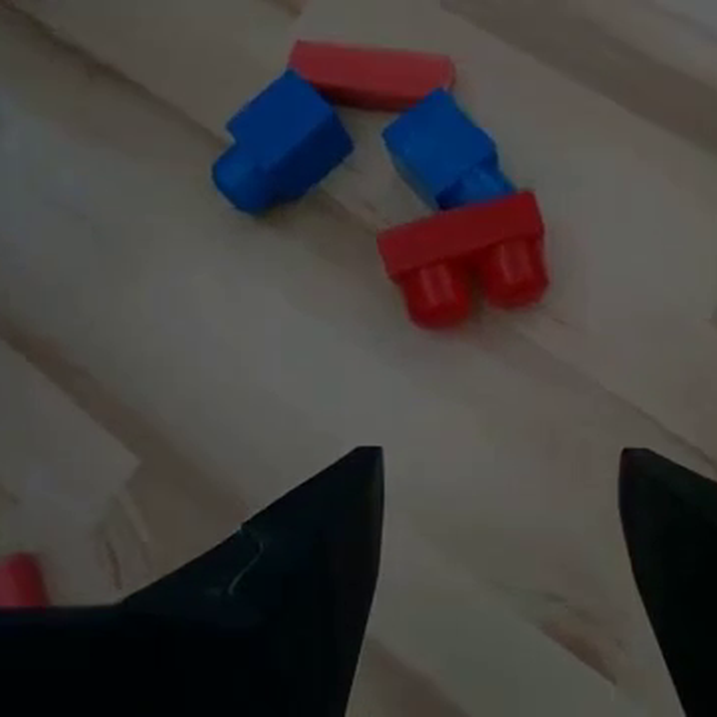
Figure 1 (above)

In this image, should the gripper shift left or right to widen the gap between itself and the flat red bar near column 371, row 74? right
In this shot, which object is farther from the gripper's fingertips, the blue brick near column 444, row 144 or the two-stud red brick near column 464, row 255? blue brick
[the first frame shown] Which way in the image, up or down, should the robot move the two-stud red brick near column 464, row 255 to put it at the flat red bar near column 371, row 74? up
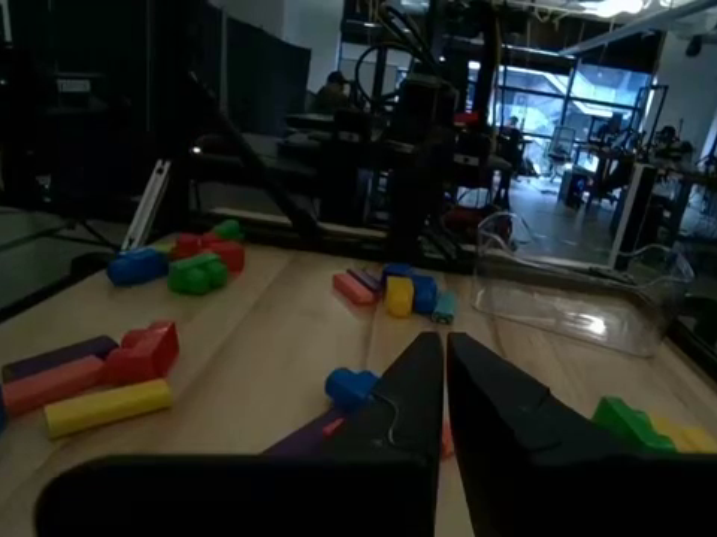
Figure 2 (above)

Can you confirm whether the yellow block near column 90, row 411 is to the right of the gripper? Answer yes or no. no
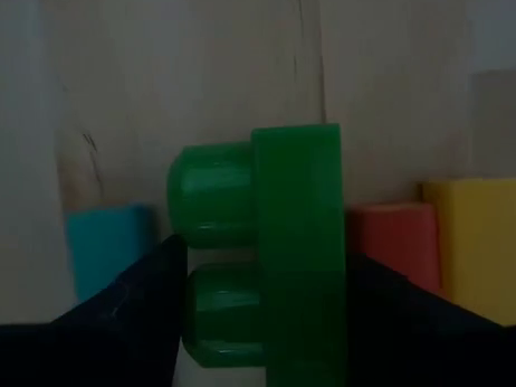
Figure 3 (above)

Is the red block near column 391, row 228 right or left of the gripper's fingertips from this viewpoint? right
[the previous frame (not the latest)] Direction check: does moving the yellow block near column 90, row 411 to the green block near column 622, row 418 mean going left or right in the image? right
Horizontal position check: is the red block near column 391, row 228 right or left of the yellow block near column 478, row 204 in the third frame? left
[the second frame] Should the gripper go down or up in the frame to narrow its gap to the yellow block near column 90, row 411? down
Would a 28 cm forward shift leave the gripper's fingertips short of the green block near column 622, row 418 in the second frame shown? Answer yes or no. no
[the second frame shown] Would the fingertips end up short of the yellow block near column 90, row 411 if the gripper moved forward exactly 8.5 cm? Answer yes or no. yes
